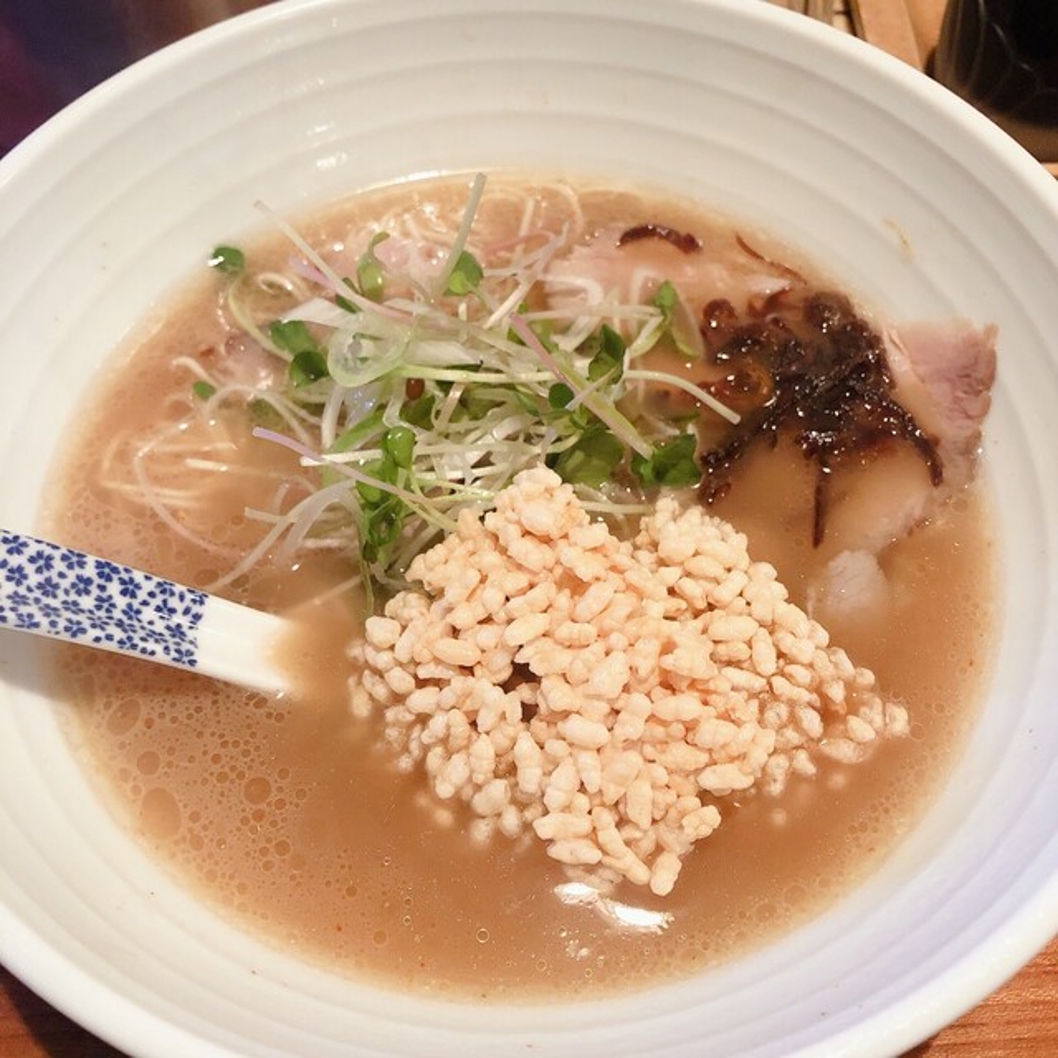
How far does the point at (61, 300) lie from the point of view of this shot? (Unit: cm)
26.1 centimeters
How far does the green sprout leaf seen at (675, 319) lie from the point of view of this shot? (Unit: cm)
27.3 centimeters
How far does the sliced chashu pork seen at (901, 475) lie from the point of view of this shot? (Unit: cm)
25.1 centimeters
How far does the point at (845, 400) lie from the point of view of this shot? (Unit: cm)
25.6 centimeters
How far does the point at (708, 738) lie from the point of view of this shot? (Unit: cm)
21.3 centimeters
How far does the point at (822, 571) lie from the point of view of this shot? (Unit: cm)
24.8 centimeters
